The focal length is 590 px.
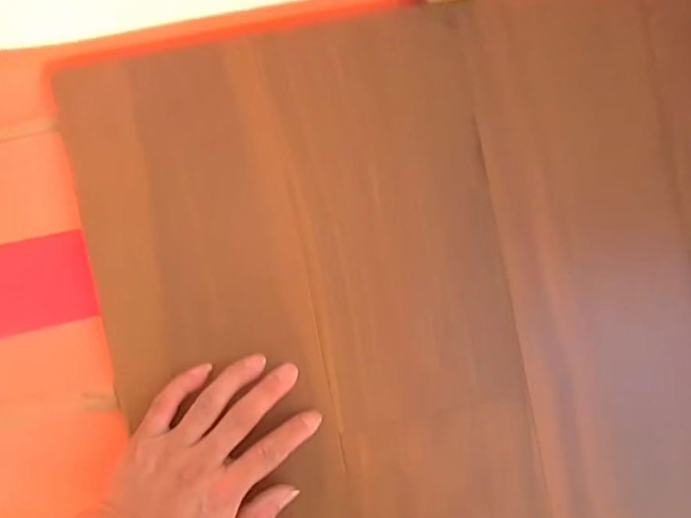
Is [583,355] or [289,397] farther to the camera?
[583,355]

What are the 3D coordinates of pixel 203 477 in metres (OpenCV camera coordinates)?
(-0.099, 0.153, 0.397)

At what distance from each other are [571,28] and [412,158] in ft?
0.524

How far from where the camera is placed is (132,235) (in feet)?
1.406

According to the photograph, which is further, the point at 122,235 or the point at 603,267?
the point at 603,267

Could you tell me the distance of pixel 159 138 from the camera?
0.429 metres

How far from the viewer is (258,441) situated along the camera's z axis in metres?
0.415

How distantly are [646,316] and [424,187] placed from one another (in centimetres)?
20.9

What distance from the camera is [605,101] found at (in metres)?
0.484

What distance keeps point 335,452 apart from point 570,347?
20.4 centimetres

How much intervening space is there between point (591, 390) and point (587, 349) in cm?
3.3

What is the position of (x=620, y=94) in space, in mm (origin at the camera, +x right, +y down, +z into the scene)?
(217, -129, 486)

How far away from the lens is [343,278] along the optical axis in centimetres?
45.3

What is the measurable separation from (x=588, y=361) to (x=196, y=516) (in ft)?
1.059

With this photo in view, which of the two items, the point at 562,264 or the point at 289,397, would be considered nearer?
the point at 289,397

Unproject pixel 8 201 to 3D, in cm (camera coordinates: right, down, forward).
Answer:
(-26.1, -4.5, 44.4)

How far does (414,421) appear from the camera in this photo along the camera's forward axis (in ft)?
1.496

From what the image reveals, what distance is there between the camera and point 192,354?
0.430 metres

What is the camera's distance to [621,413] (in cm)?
48.0

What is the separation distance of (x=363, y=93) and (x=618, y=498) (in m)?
0.381

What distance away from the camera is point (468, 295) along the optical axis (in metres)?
0.465
